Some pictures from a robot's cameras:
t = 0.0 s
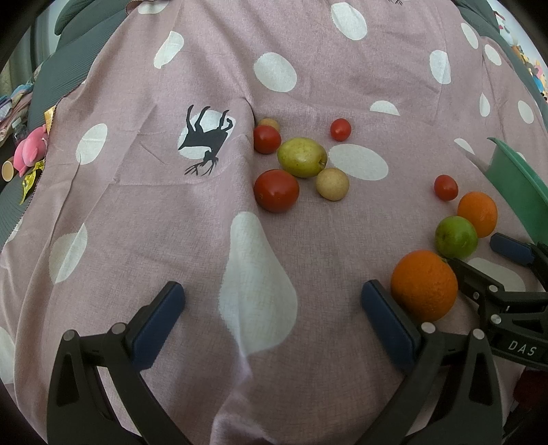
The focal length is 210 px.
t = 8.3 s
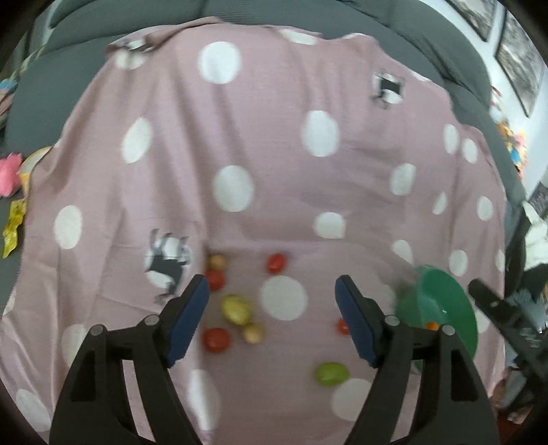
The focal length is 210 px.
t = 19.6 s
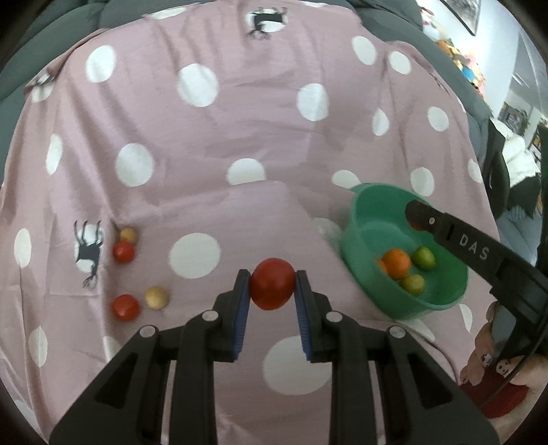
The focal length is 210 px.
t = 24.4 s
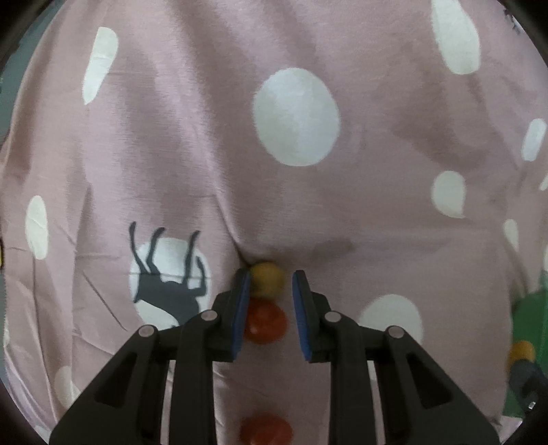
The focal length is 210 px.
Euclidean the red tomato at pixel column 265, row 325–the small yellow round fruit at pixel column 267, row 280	2.7 centimeters
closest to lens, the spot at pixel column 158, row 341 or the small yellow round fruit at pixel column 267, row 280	The spot at pixel column 158, row 341
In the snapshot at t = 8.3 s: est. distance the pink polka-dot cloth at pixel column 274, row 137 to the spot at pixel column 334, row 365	32.4 centimeters
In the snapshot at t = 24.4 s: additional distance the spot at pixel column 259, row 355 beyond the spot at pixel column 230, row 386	3.5 centimeters
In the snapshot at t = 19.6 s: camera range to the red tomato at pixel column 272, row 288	10.7 centimeters
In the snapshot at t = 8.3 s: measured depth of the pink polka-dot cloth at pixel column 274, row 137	30.1 centimeters
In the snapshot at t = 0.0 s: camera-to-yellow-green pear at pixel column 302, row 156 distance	15.7 centimeters
